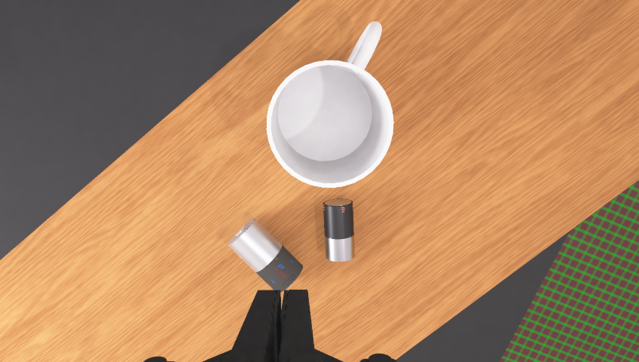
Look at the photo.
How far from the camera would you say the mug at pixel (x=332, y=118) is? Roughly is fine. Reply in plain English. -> The depth is 43 centimetres.
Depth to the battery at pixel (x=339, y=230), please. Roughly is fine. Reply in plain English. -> Around 43 centimetres.
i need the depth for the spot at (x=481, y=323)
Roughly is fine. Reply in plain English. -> Around 48 centimetres.
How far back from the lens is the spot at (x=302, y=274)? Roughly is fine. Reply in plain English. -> Somewhere near 47 centimetres.
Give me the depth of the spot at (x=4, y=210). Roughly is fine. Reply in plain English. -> Roughly 45 centimetres.
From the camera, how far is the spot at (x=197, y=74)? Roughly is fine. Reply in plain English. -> Estimated at 43 centimetres.
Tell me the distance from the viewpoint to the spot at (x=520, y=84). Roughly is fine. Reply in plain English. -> The spot at (x=520, y=84) sits about 44 centimetres away.
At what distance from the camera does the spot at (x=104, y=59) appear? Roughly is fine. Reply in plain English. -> Maybe 42 centimetres.
